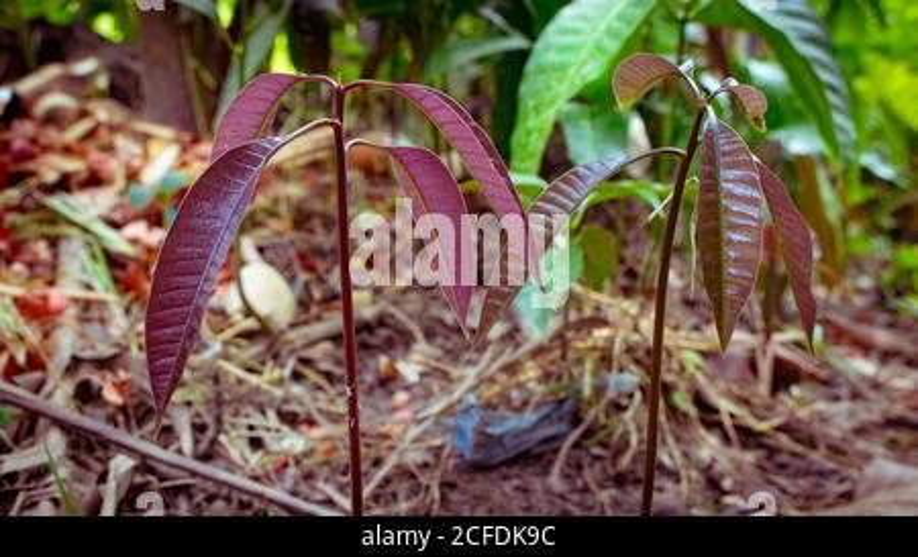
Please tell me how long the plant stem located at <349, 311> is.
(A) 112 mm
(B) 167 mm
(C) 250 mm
(C) 250 mm
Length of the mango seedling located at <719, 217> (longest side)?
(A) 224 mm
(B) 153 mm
(A) 224 mm
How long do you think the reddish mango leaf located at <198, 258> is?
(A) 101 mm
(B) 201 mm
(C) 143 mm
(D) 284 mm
(C) 143 mm
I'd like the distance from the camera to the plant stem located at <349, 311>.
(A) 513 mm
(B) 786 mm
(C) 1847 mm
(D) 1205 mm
(B) 786 mm
